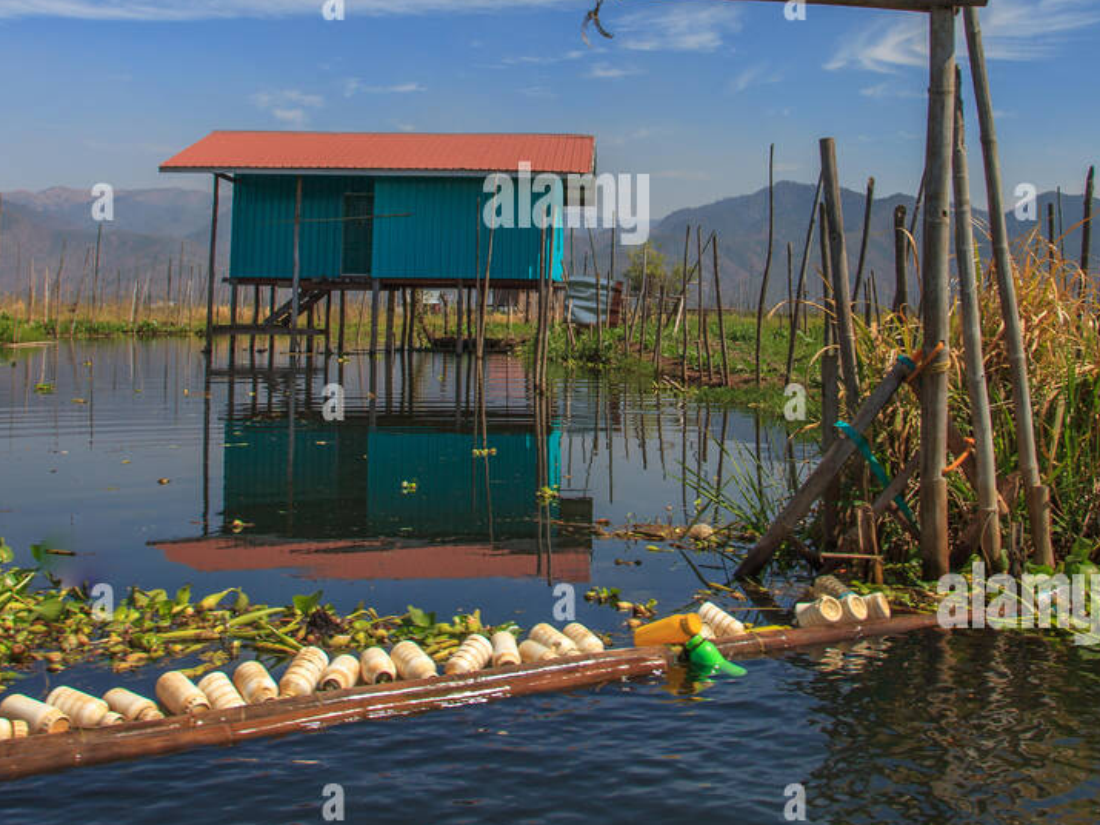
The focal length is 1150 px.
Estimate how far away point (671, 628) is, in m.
6.49
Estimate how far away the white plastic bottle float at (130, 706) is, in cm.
526.2
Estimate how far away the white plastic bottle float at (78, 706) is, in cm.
512.5
